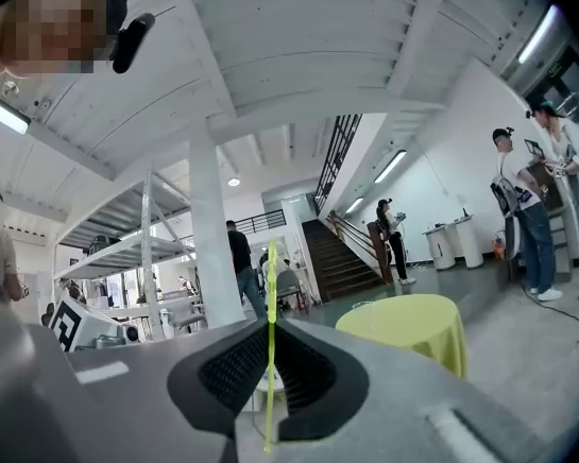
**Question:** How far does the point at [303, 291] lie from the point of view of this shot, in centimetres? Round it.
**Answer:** It's about 300 centimetres away.

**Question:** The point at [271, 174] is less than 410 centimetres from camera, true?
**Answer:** nope

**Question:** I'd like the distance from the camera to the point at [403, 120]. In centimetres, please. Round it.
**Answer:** Looks like 212 centimetres.

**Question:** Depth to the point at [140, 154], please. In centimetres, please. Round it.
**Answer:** The camera is 141 centimetres from the point at [140, 154].

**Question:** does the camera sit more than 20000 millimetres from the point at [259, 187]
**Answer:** nope

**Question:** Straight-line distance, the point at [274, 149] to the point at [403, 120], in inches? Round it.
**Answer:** Approximately 232 inches.

